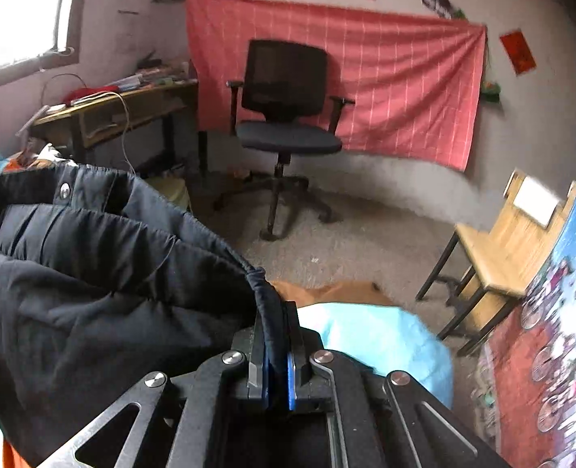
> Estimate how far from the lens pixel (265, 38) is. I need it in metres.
About 1.106 m.
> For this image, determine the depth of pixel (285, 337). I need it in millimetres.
Maybe 93 mm.
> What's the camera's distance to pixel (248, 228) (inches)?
It's about 49.9 in away.
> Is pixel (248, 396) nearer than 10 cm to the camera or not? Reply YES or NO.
YES.
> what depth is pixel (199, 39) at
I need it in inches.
I'd say 43.1 in.
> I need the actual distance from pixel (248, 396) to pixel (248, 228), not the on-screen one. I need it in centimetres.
Around 122.1 cm.
